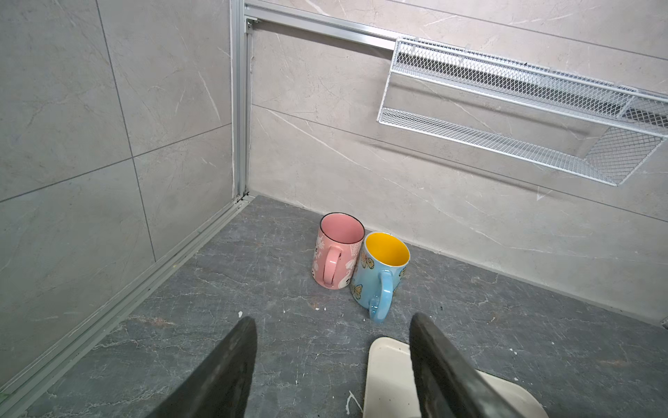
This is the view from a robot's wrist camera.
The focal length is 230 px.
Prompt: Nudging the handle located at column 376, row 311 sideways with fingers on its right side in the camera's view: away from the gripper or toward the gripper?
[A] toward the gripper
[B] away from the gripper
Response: A

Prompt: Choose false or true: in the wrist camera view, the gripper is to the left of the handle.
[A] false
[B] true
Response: B

